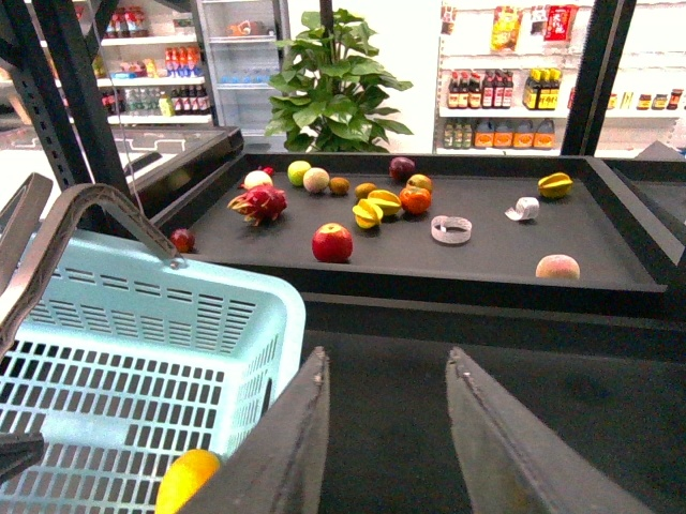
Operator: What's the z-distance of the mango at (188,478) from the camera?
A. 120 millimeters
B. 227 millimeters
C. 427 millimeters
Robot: C
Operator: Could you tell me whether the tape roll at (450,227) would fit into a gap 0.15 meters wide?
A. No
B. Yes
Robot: B
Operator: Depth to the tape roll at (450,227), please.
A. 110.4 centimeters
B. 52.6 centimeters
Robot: A
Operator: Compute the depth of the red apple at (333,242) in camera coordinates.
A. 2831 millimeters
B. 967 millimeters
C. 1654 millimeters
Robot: B
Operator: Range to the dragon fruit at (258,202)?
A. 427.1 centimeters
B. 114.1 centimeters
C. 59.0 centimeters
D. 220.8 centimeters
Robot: B
